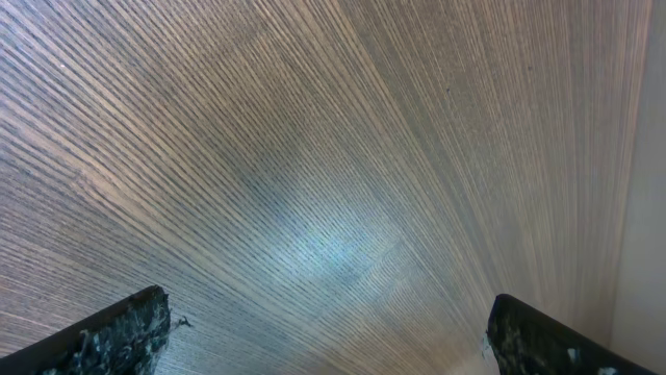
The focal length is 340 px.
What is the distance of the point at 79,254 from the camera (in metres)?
0.142

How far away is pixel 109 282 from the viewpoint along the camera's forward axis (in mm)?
153

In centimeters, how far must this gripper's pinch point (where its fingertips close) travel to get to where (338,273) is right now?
13.2

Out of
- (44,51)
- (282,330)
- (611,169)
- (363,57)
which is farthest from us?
(611,169)

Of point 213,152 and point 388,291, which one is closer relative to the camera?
point 213,152

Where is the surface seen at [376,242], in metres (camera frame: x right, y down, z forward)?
(0.029, 0.037, 0.231)

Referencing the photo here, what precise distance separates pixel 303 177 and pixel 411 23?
3.86 inches

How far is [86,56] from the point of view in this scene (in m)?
0.117

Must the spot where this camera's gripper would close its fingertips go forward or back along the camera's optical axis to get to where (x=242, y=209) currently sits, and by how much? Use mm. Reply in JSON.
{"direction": "forward", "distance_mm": 76}

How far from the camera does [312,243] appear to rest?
20.3 cm

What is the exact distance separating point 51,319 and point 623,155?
20.14 inches

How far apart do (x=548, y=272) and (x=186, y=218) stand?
1.400ft

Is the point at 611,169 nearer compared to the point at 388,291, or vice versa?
the point at 388,291

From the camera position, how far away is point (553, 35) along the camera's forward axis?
9.17 inches

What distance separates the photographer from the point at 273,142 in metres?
0.164

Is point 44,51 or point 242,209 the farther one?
point 242,209

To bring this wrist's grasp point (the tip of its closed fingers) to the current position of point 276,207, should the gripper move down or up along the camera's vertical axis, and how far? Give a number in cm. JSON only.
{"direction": "up", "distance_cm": 2.3}

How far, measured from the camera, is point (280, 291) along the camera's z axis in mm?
206

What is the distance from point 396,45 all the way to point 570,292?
0.487m

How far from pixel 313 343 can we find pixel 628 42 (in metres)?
0.355

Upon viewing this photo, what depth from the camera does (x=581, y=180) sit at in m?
0.348

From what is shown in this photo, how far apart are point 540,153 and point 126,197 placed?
0.996ft

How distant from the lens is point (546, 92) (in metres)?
0.256

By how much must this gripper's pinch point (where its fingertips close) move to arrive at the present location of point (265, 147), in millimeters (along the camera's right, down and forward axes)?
(-32, -53, 68)

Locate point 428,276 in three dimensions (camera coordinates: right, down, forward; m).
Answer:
(0.079, 0.073, 0.281)

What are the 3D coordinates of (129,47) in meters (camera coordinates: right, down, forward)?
(-0.074, -0.051, 0.121)

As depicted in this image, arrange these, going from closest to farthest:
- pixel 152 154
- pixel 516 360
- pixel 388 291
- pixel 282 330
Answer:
pixel 516 360 → pixel 152 154 → pixel 282 330 → pixel 388 291
